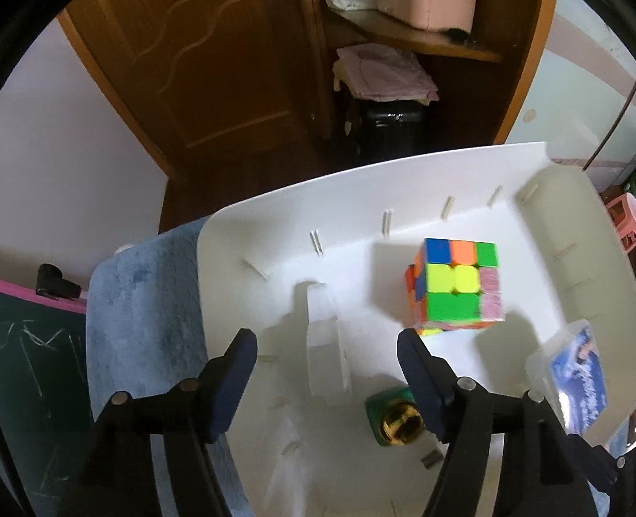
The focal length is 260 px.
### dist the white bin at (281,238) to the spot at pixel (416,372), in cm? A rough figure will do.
Approximately 13 cm.

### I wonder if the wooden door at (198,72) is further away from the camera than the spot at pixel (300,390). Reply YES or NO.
YES.

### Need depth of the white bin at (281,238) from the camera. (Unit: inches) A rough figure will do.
Approximately 7 in.

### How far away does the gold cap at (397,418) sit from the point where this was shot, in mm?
Approximately 124 mm.

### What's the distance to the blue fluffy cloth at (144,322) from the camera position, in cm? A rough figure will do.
Approximately 22 cm.

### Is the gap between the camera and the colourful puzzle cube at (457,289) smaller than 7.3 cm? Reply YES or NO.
NO.

